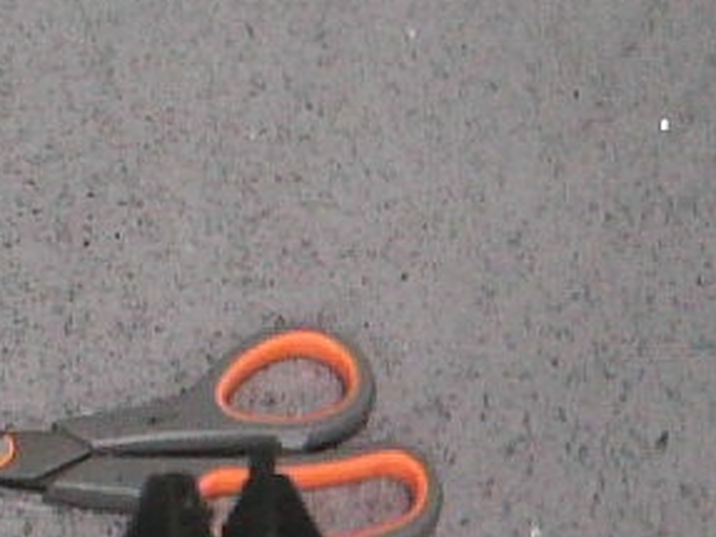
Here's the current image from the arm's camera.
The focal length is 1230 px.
which one closer to camera, the whole scissors at (x=148, y=445) or point (x=612, y=66)?
It looks like the whole scissors at (x=148, y=445) is nearer.

For the log: distance between point (x=288, y=383) and the whole scissors at (x=148, y=445)? In m, please.
I'd say 0.050 metres.

Point (x=193, y=213) is how far from the camera? In m, please.
It's about 0.397 metres away.

Along the viewing direction, how far away is point (x=634, y=508)? In m, please.
It's 0.358 metres away.

Compare point (x=487, y=530) with point (x=355, y=46): which one is closer to the camera?
Point (x=487, y=530) is closer.

Could you check if point (x=288, y=383) is closer to the camera than 0.6 metres?
yep

Find the real distance, not the image one, between point (x=634, y=508) and point (x=193, y=213). In m, please.
I'd say 0.159 metres.

distance point (x=694, y=480) and point (x=487, y=530)
In m, please.
The distance is about 0.066 metres.

